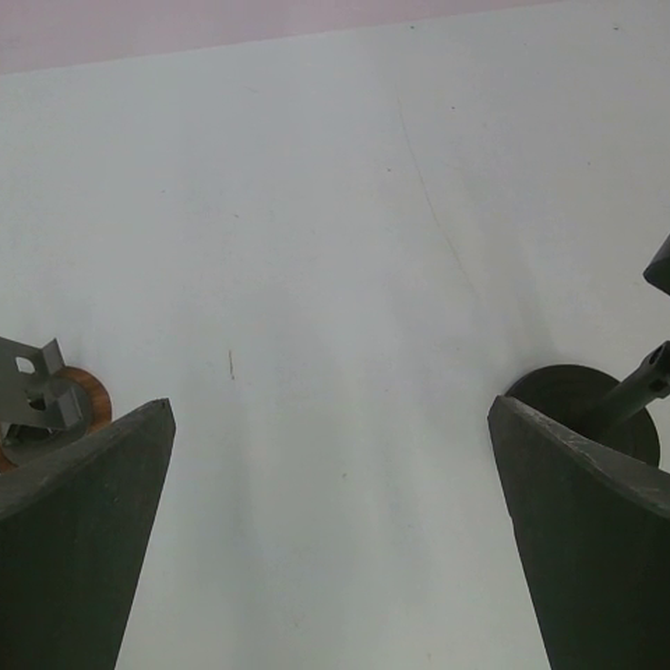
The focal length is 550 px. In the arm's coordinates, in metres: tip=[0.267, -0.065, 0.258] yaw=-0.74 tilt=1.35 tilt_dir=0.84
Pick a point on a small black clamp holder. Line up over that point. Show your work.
Small black clamp holder: pixel (41, 404)
Going straight down, the gripper lands at: (356, 531)
Gap right in the image ≈ -0.208 m
Gap up in the image ≈ 0.075 m
Image right, in the arm's axes = (cos(yaw), sin(yaw)) = (cos(-0.74), sin(-0.74)) = (0.738, -0.674)
Image up, in the arm's axes = (-sin(yaw), cos(yaw)) = (0.674, 0.738)
Move = gap right × image right + gap up × image up = -0.208 × (0.738, -0.674) + 0.075 × (0.674, 0.738) = (-0.103, 0.196) m
New position = tip + move = (0.267, -0.065) + (-0.103, 0.196) = (0.164, 0.131) m
Distance to move = √((-0.103)² + 0.196²) = 0.221 m
Lined up to begin with (within 0.02 m)? 0.221 ≥ 0.02, so no
